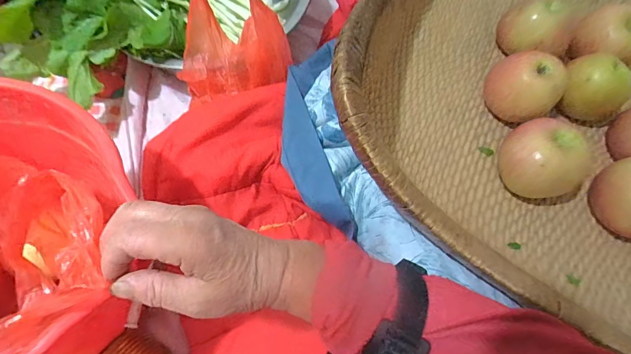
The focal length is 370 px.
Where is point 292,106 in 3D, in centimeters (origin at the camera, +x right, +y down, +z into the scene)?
(-2.8, -8.4, 44.4)

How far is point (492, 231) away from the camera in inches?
17.17

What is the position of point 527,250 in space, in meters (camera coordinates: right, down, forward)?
(0.247, 0.085, 0.435)

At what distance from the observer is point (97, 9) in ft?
1.655

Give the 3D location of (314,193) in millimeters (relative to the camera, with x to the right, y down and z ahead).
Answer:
(-2, 18, 411)

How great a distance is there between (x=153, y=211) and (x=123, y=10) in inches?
16.22

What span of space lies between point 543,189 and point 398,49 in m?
0.248

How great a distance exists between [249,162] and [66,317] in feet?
0.749

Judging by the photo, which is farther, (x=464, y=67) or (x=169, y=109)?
(x=169, y=109)

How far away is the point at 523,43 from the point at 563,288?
0.342m

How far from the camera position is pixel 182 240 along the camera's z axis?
223 millimetres

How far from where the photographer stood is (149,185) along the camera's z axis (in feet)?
1.436

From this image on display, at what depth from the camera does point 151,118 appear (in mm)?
576

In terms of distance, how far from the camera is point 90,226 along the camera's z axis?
0.245 meters

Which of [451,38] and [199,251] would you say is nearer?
[199,251]

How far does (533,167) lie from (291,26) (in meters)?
0.374

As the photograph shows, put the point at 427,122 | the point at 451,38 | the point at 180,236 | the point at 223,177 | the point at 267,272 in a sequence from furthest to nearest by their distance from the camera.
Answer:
the point at 451,38 > the point at 427,122 > the point at 223,177 > the point at 267,272 > the point at 180,236

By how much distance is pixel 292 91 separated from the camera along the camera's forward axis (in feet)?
1.487

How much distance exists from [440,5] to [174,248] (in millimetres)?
515

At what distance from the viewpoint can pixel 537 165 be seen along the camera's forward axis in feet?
1.367

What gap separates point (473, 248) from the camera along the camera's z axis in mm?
332

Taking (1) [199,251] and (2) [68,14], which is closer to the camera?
(1) [199,251]

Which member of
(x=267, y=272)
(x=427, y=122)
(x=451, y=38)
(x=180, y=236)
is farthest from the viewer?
(x=451, y=38)
